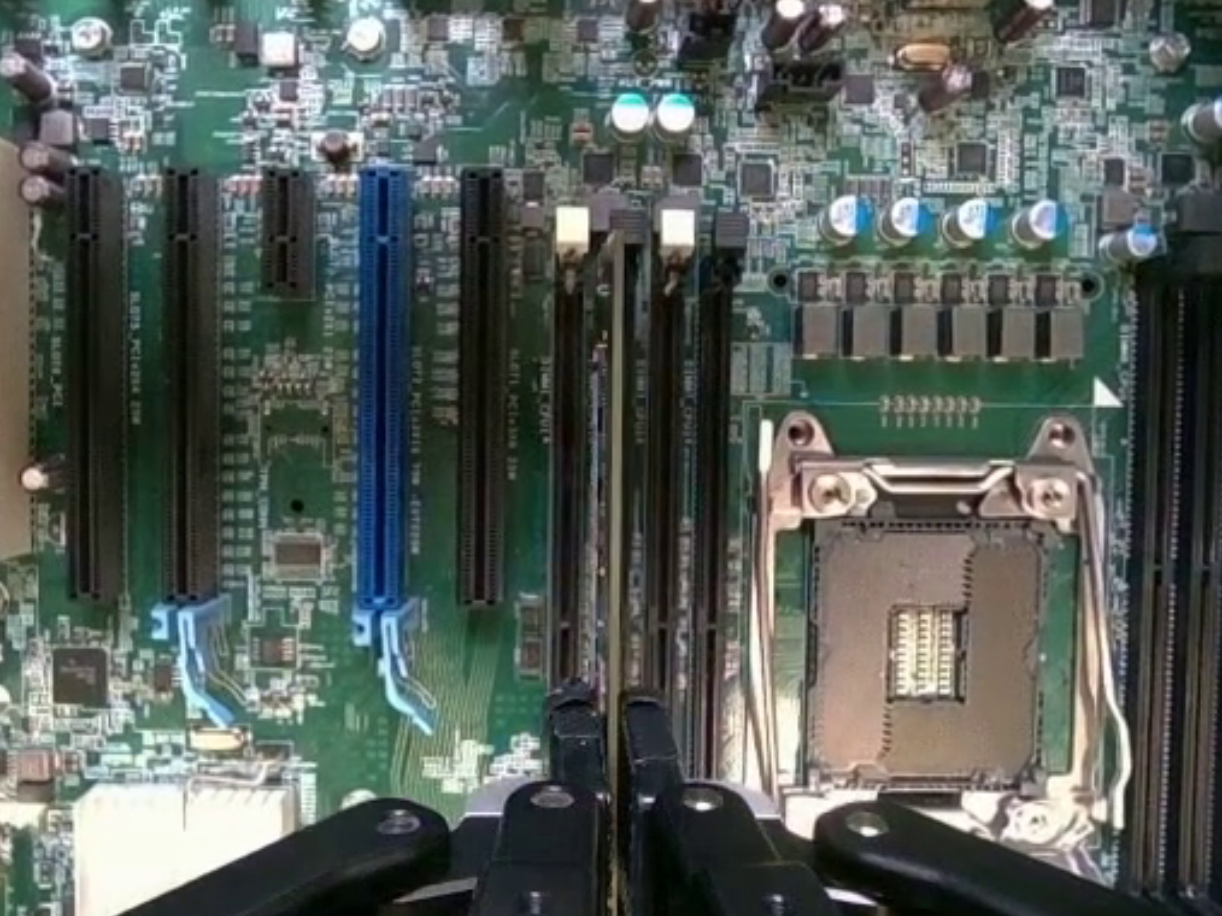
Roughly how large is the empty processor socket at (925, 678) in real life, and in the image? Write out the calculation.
Real size ~ 5.7 cm
Edge pixels: (923, 783), (929, 520)
Size in the image = sqrt((929 - 923)**2 + (783 - 520)**2) = 263 px
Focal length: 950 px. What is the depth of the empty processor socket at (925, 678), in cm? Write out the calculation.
Depth = focal length * real size / size in the image = 950 * 5.7 / 263 = 20.6 cm
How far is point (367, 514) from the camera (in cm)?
19.6
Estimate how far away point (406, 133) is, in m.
0.201
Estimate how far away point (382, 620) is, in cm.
19.1
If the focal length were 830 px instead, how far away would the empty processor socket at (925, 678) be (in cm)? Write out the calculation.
Depth = focal length * real size / size in the image = 830 * 5.7 / 263 = 18.0 cm
